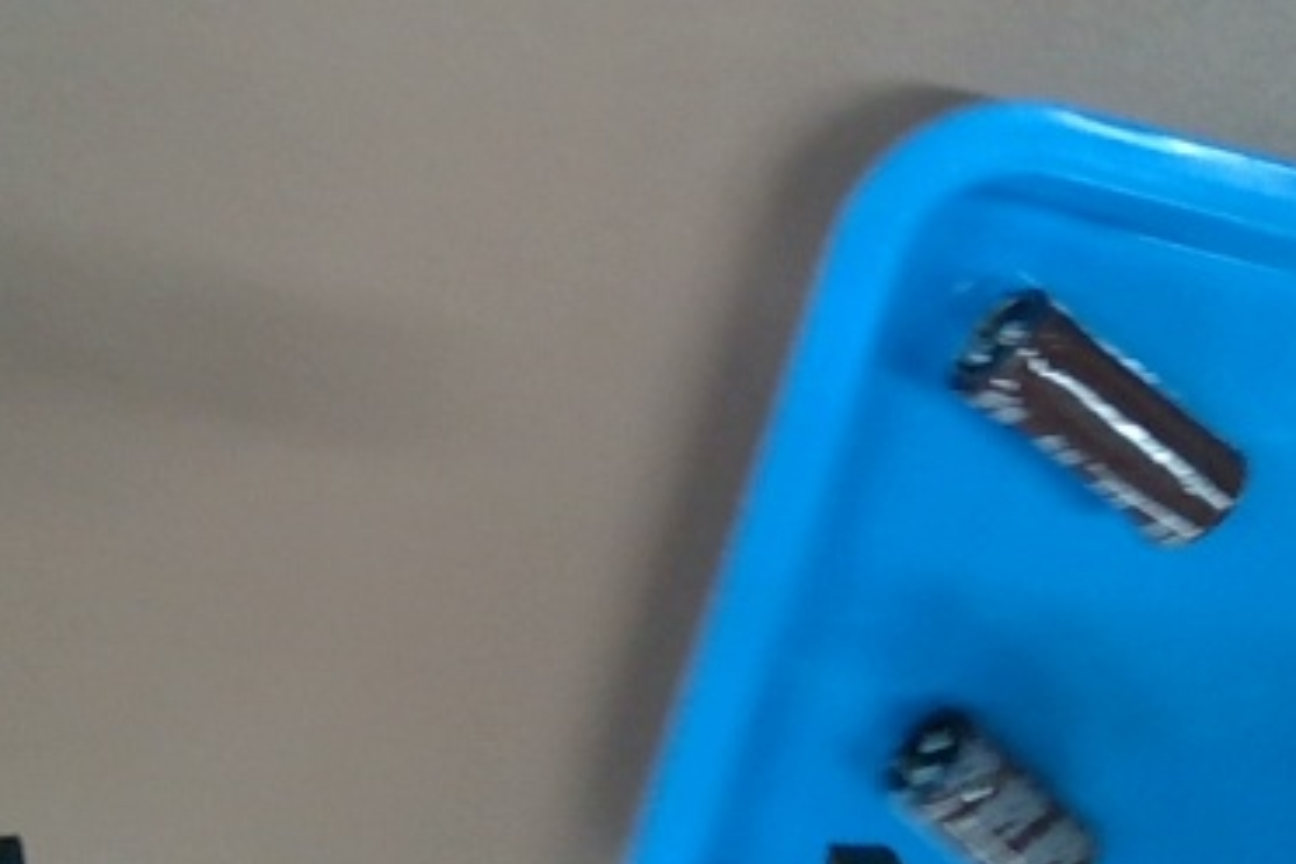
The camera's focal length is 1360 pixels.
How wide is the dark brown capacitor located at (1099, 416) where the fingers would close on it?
26 millimetres

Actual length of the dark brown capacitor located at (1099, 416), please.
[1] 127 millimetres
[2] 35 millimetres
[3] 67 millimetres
3

